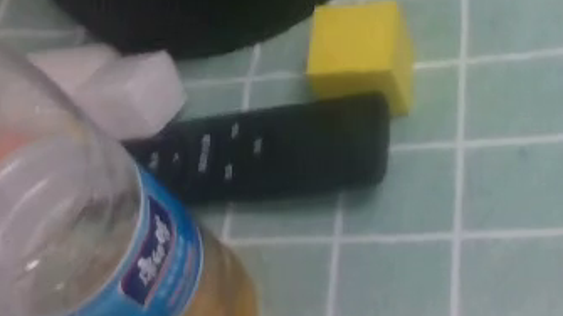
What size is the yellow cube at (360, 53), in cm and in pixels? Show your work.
Real span ≈ 4.0 cm
Endpoints: (360, 2), (360, 94)
Apparent span = 94 − 2 = 92 px
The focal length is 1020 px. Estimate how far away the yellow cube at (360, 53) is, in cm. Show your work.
Depth = focal length × real span ÷ apparent span = 1020 × 4.0 ÷ 92 = 44.3 cm
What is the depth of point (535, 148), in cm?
41.9
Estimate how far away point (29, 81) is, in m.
0.284
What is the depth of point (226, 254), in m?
0.389
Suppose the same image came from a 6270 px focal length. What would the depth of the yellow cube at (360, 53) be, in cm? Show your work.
Depth = focal length × real span ÷ apparent span = 6270 × 4.0 ÷ 92 = 272.6 cm
